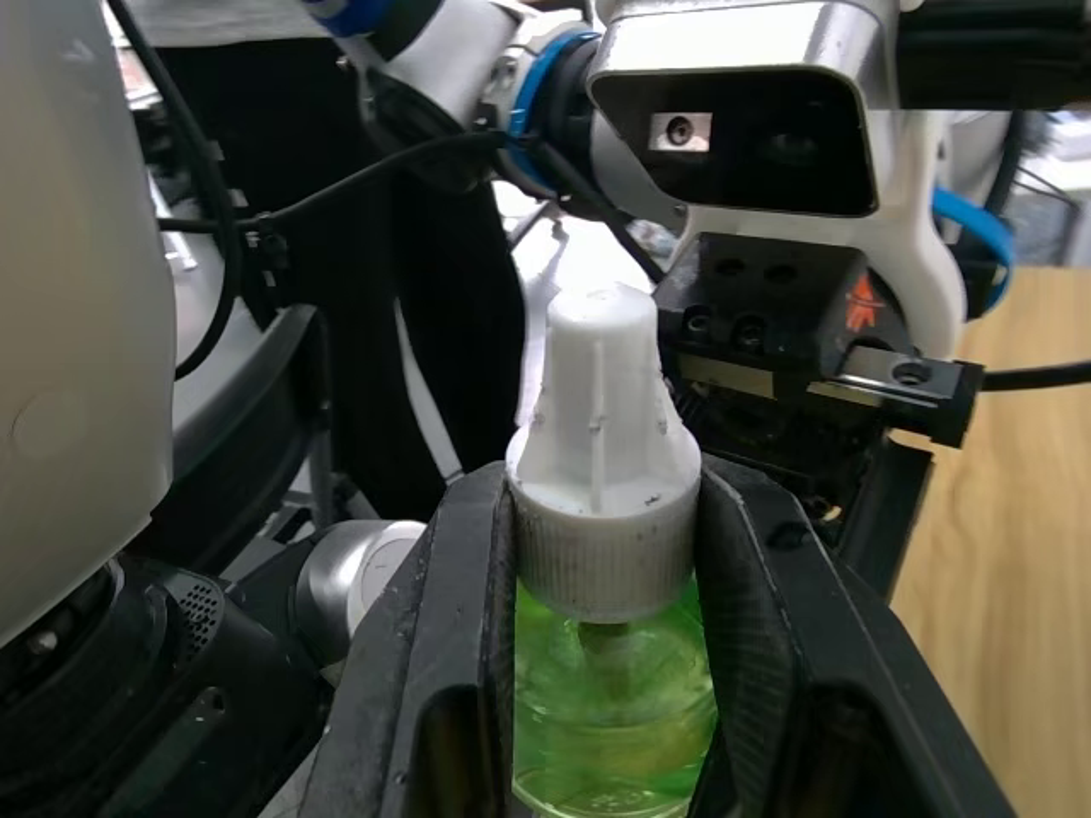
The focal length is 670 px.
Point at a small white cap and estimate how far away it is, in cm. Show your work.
Position in the image: (604, 467)
Edge pixels: (583, 293), (622, 621)
Size in pixels = sqrt((622 - 583)^2 + (621 - 293)^2) = 330 px
Actual size ≈ 4.4 cm
Depth = focal length * actual size / size in pixels = 670 * 4.4 / 330 = 8.9 cm
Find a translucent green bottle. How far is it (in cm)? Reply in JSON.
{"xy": [616, 708], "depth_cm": 10.2}
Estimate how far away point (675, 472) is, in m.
0.086
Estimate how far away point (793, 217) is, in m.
0.125
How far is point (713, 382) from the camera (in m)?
0.129
